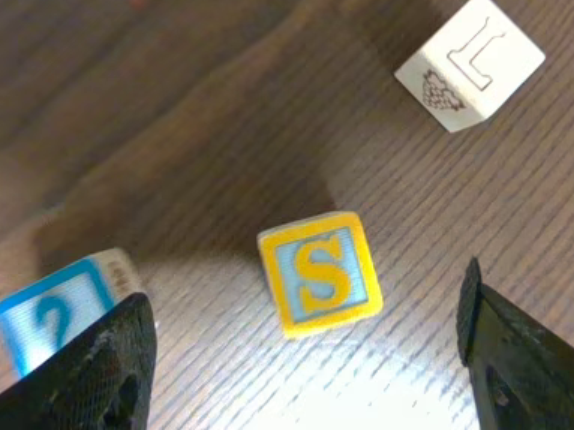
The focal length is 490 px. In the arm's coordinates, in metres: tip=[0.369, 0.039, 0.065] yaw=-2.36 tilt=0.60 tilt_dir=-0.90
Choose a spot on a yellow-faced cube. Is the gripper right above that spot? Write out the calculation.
Yellow-faced cube: pixel (316, 259)
Where the gripper would land: (289, 307)
Gap right in the picture ~ 0.008 m
Gap up in the picture ~ 0.013 m
Picture right, in the arm's axes = (cos(yaw), sin(yaw)) = (cos(-2.36), sin(-2.36)) = (-0.710, -0.704)
Picture up, in the arm's axes = (-sin(yaw), cos(yaw)) = (0.704, -0.710)
Move = gap right * picture right + gap up * picture up = 0.008 * (-0.710, -0.704) + 0.013 * (0.704, -0.710) = (0.003, -0.015) m
Goal = tip + move = (0.369, 0.039) + (0.003, -0.015) = (0.372, 0.024) m
Distance to move = sqrt(0.003**2 + (-0.015)**2) = 0.015 m
Lined up (within 0.02 m)? 0.015 < 0.02, so yes
